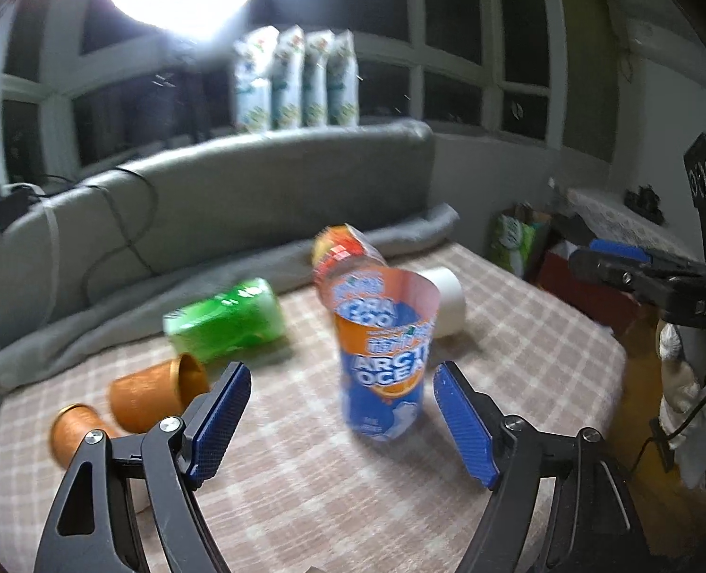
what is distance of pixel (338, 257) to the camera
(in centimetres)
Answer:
30.1 centimetres
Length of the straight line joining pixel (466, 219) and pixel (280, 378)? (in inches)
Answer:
22.0 inches
